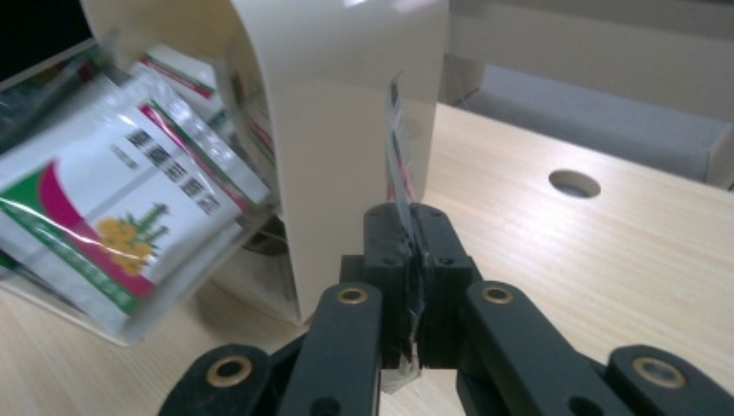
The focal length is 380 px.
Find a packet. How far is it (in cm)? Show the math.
Pixel: (128, 188)
Endpoints: (40, 278), (198, 120)
Span in pixels = √((198 − 40)² + (278 − 120)²) = 223 px
True span ≈ 7.8 cm
Distance from the camera = focal length × true span ÷ span in pixels = 380 × 7.8 ÷ 223 = 13.3 cm
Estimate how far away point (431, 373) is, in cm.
22.5
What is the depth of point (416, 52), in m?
0.215
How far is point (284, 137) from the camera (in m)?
0.151
